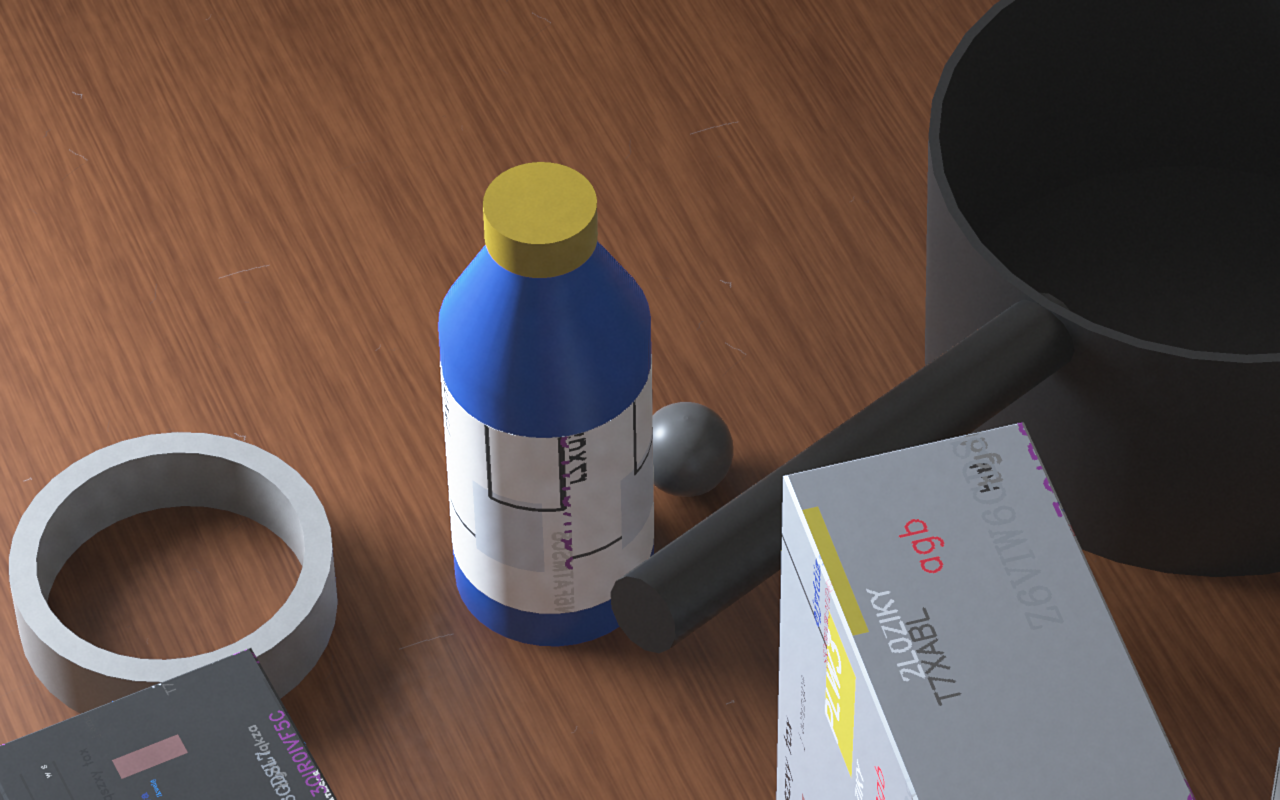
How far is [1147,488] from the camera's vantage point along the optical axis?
1.240 meters

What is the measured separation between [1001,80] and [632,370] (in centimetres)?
18.8

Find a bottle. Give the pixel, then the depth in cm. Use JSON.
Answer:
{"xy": [546, 414], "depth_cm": 117.6}

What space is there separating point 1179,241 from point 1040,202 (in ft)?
0.147

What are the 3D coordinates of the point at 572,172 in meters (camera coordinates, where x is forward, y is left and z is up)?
(1.163, 0.018, 0.060)

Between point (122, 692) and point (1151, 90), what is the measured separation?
1.212ft

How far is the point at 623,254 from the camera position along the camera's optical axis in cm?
135.2

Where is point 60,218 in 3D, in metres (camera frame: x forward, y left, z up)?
(1.365, 0.180, 0.056)

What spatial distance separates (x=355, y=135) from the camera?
1387mm

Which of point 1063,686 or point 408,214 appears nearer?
point 1063,686

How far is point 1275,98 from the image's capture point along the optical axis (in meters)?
1.342

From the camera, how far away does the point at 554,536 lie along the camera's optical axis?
121.4 cm

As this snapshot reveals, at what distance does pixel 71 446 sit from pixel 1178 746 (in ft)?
1.109

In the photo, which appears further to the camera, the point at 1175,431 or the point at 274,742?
the point at 1175,431

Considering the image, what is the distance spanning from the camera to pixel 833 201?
1.366 metres

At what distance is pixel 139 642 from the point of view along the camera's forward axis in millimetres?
1253

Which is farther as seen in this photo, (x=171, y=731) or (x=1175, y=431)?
(x=1175, y=431)

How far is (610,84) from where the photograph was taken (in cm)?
140.1
